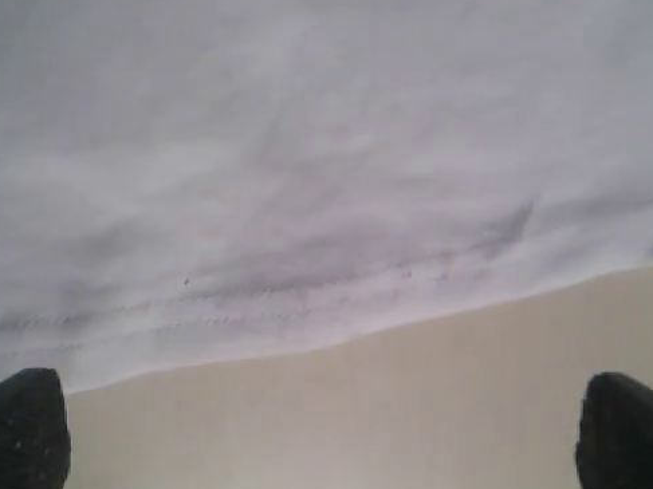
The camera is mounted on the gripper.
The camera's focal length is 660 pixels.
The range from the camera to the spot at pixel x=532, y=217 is 0.203 m.
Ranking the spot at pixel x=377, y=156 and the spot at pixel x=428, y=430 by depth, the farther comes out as the spot at pixel x=428, y=430.
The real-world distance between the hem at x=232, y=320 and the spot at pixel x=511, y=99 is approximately 0.103 m.
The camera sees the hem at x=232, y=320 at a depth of 0.192 m.
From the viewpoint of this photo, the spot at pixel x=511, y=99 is 0.190 m away.
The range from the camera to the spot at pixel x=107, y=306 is 0.183 m.
